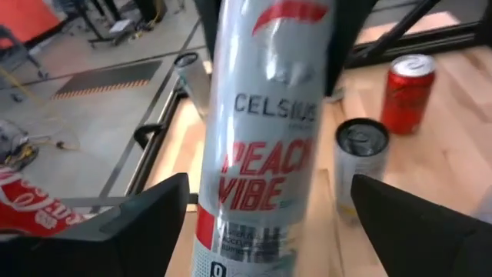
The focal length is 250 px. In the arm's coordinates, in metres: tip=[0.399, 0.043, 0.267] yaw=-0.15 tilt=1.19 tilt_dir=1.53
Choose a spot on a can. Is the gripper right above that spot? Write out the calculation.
Can: at (264, 154)
Where the gripper would land: (271, 184)
Gap right in the image: about 0.001 m
Gap up in the image: about 0.002 m
Image right, in the arm's axes = (cos(yaw), sin(yaw)) = (cos(-0.15), sin(-0.15)) = (0.989, -0.149)
Image up, in the arm's axes = (-sin(yaw), cos(yaw)) = (0.149, 0.989)
Move = gap right * image right + gap up * image up = 0.001 * (0.989, -0.149) + 0.002 * (0.149, 0.989) = (0.001, 0.002) m
New position = tip + move = (0.399, 0.043) + (0.001, 0.002) = (0.400, 0.045) m
Distance to move = sqrt(0.001^2 + 0.002^2) = 0.002 m
Lined up (within 0.02 m)? 0.002 < 0.02, so yes
